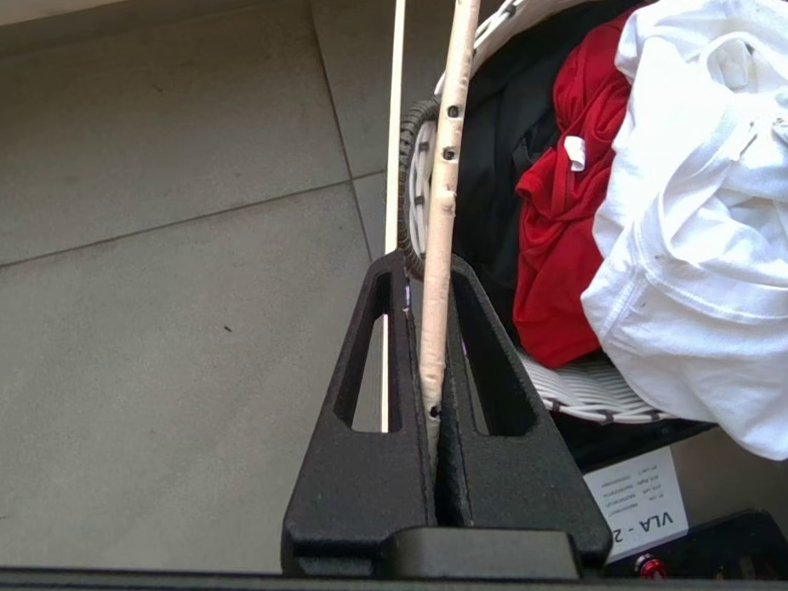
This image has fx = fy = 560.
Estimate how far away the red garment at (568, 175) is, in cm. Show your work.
True size ≈ 26.0 cm
Endpoints: (545, 366), (585, 38)
Size in the image = √((585 − 545)² + (366 − 38)²) = 330 px
Depth = focal length × true size ÷ size in the image = 560 × 26.0 ÷ 330 = 44.1 cm
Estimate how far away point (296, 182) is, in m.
0.708
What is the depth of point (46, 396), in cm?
69.6
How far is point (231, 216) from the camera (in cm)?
70.2
